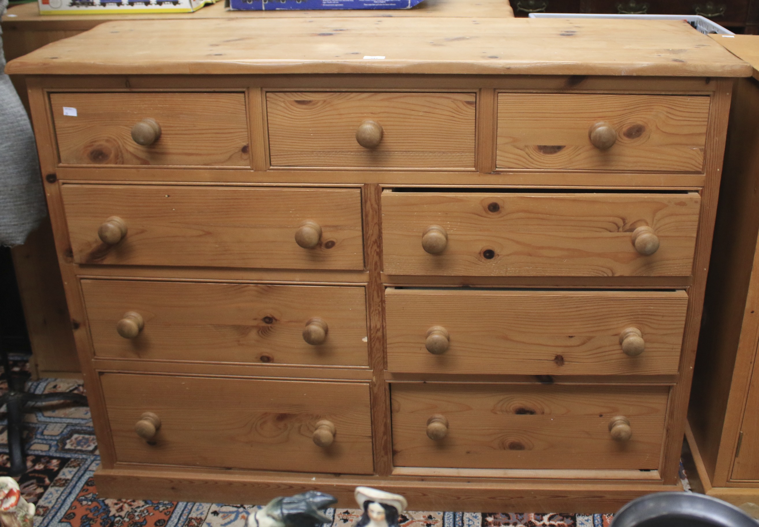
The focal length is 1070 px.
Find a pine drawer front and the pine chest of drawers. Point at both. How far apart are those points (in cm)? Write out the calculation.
Pine drawer front: at (539, 233), depth: about 202.8 cm
Pine chest of drawers: at (385, 251), depth: about 206.0 cm
Difference across the image: about 29.2 cm
Depth difference = 206.0 - 202.8 = 3.2 cm
Straight-line distance = sqrt(difference across the image^2 + depth difference^2) = sqrt(29.2^2 + 3.2^2) = 29.4 cm
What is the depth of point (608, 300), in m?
2.073
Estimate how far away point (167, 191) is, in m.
2.056
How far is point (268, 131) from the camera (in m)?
1.996
